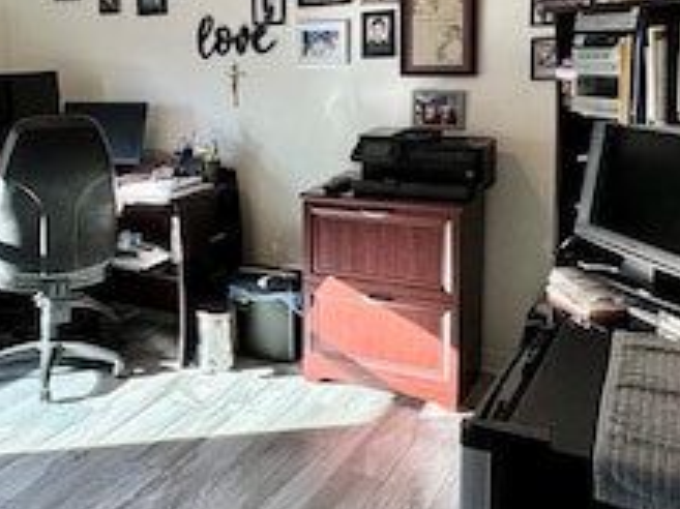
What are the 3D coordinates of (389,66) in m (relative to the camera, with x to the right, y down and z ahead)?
(0.18, -0.77, 3.35)

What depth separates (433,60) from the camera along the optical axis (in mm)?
3274

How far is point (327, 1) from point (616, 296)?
62.6 inches

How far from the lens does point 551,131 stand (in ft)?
10.5

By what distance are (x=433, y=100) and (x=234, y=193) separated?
3.16ft

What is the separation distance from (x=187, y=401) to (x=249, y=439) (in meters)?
0.37

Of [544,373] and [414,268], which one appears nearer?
[544,373]

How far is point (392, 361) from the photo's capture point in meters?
3.21

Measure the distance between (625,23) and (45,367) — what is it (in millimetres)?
2282

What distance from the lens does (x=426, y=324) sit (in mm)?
3127

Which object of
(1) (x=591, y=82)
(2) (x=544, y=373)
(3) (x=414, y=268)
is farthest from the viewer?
(3) (x=414, y=268)

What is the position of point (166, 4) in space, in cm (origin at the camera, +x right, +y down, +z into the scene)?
(-81, -117, 360)

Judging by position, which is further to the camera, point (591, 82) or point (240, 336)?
point (240, 336)

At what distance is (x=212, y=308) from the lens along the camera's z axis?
11.2 feet

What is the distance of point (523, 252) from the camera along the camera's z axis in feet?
11.1

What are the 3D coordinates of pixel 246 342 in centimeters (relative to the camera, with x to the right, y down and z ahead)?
(-42, 37, 354)

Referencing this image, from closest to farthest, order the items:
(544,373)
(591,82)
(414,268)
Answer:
(544,373), (591,82), (414,268)

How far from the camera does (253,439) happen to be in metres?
2.84

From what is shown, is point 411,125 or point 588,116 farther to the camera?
point 411,125

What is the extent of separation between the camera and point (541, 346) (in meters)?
1.55

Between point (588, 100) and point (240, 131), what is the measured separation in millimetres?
1557

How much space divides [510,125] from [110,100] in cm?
185

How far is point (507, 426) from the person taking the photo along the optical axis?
1.19 m
